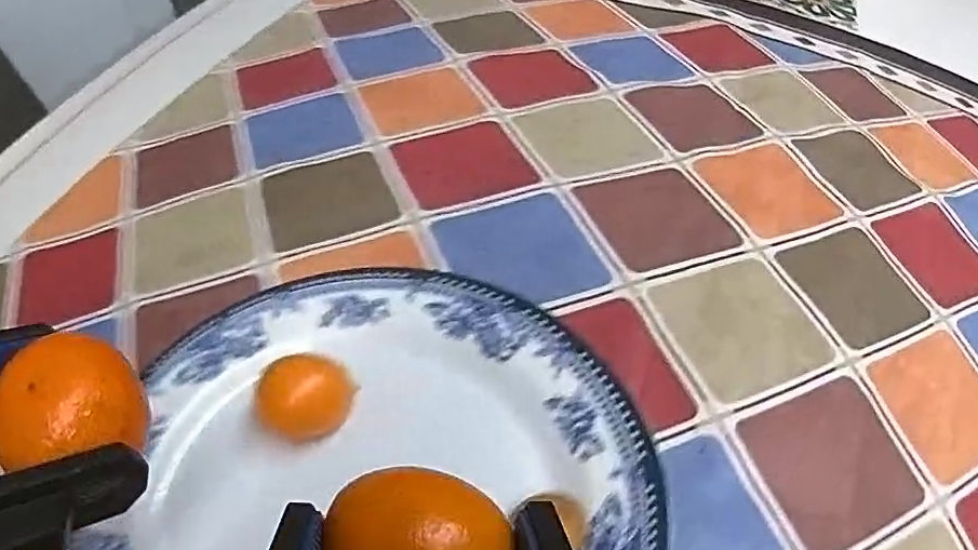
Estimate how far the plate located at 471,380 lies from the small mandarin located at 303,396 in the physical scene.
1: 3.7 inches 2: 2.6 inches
2: 2.6 inches
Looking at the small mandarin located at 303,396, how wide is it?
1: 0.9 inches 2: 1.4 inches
2: 1.4 inches
